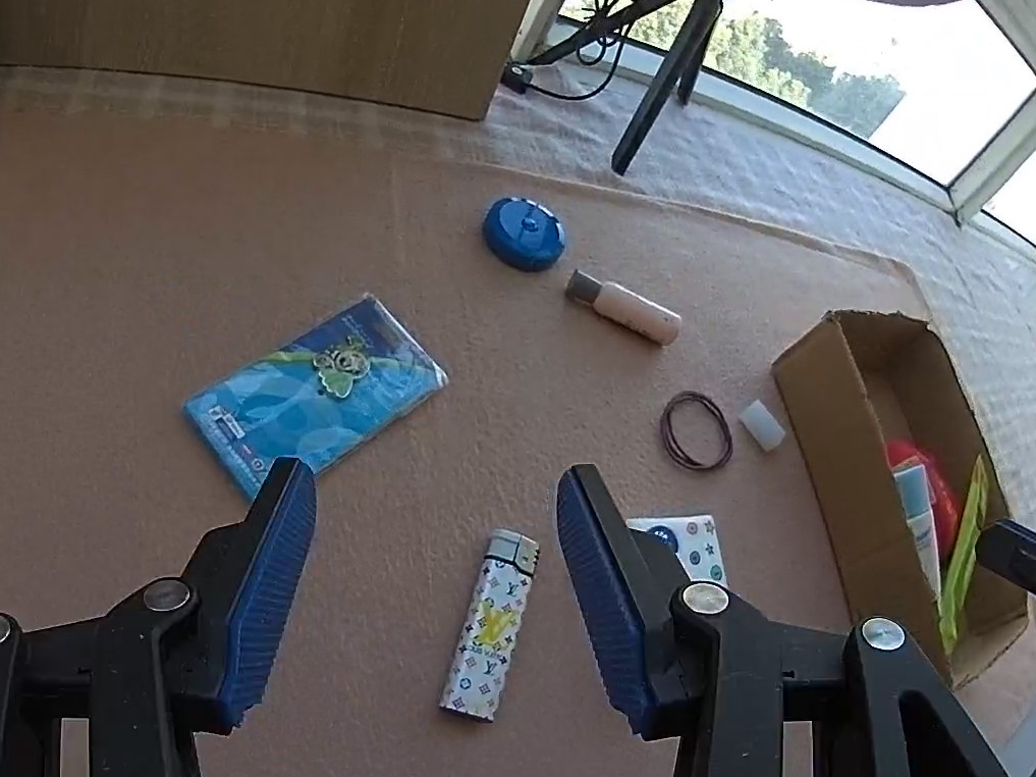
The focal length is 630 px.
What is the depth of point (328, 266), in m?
0.323
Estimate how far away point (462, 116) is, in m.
0.439
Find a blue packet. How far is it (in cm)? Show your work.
Pixel: (350, 375)
Edge pixels: (286, 345), (348, 451)
Span in the image = √((348 - 286)² + (451 - 345)²) = 123 px
True span ≈ 5.6 cm
Distance from the camera = focal length · true span / span in the image = 630 · 5.6 / 123 = 28.7 cm
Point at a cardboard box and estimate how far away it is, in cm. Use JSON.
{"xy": [831, 389], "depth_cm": 33.7}
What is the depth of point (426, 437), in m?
0.284
